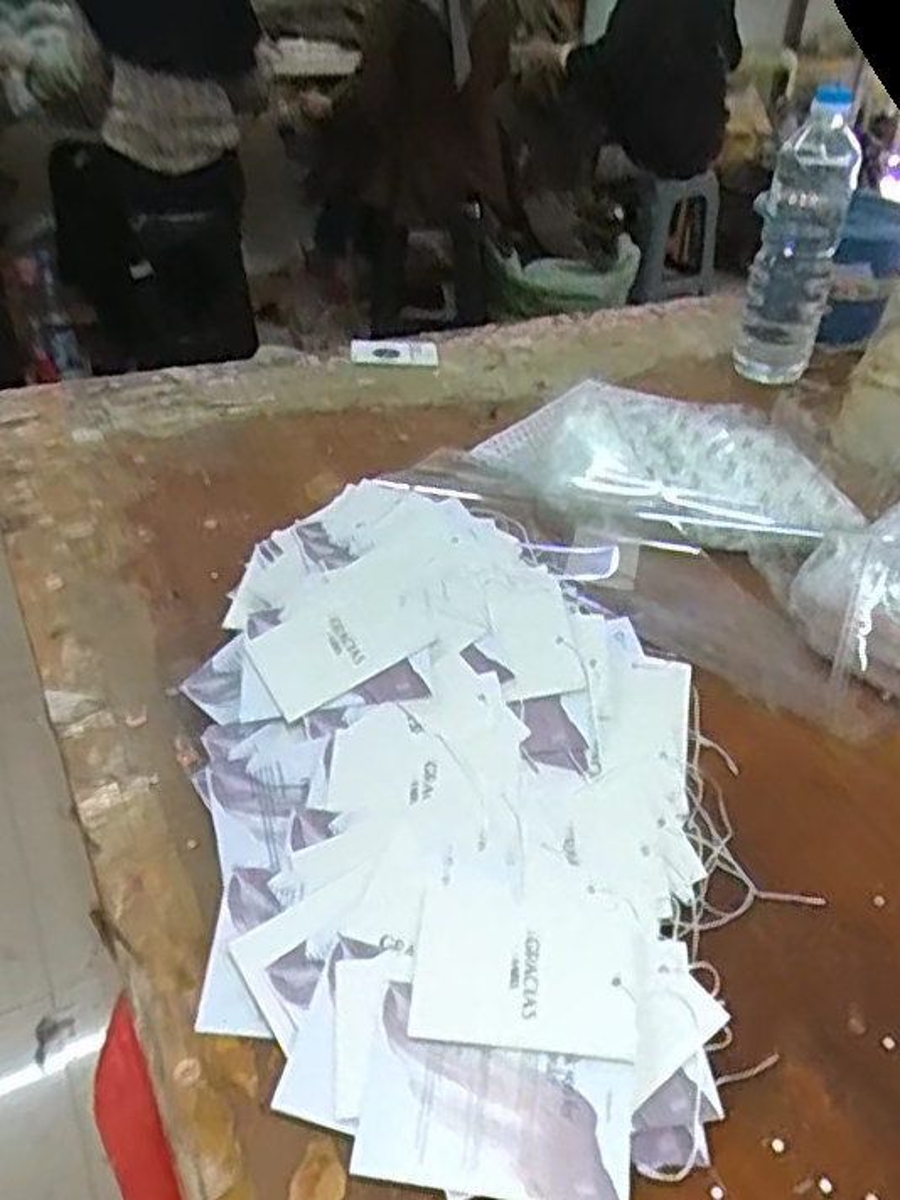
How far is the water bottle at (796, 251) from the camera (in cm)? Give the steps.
Endpoints: (836, 81), (759, 384)
Physical span ≈ 30.2 cm
Apparent span = √((836 − 759)² + (384 − 81)²) = 313 px
Focal length ≈ 960 px
Distance = focal length × physical span ÷ apparent span = 960 × 30.2 ÷ 313 = 92.6 cm
